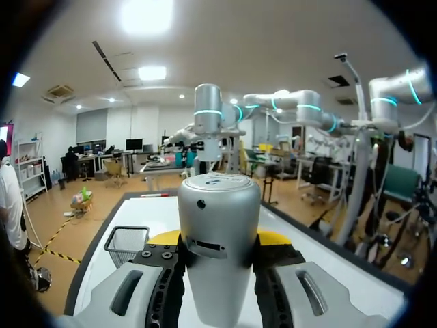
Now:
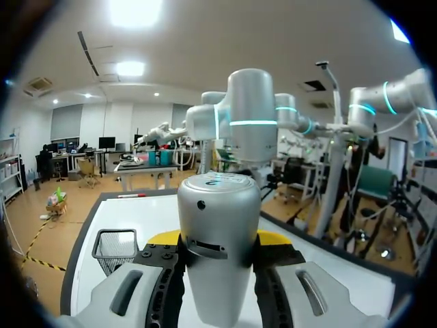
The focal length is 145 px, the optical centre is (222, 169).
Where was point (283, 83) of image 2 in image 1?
[306, 80]
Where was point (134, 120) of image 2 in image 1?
[161, 122]
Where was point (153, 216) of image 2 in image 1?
[173, 215]
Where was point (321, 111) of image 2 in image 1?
[346, 108]
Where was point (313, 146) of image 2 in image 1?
[340, 145]
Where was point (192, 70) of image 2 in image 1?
[215, 71]
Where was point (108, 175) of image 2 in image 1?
[135, 176]
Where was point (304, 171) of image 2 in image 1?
[331, 171]
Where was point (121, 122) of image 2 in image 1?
[148, 124]
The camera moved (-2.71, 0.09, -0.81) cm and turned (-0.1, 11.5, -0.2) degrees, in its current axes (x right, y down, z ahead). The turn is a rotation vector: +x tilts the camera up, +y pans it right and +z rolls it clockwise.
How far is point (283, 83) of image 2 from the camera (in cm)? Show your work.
Match in image 1: (306, 80)
Lens distortion: too large to triangulate
Estimated depth ~ 277.9 cm
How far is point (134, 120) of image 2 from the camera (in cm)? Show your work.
Match in image 1: (161, 122)
Lens distortion: too large to triangulate
Estimated depth ~ 411.1 cm
